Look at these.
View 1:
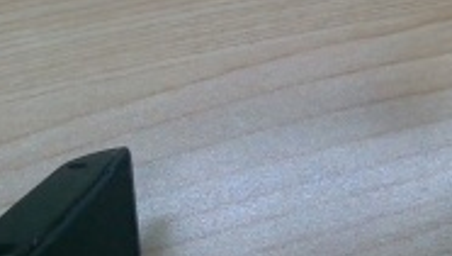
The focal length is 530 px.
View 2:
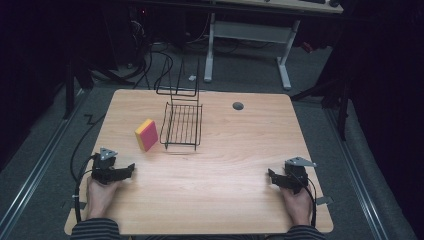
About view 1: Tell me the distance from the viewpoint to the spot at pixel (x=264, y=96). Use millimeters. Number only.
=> 121
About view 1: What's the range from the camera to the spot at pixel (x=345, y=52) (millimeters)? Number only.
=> 125
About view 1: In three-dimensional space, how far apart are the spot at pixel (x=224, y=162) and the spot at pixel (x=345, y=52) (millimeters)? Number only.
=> 40
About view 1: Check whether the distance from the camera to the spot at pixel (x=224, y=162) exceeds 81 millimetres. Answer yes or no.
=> yes
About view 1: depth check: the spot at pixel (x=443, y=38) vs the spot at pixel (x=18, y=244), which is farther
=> spot at pixel (x=443, y=38)
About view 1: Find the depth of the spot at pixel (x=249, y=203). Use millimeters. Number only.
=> 109
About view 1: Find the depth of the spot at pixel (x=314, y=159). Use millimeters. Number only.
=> 112
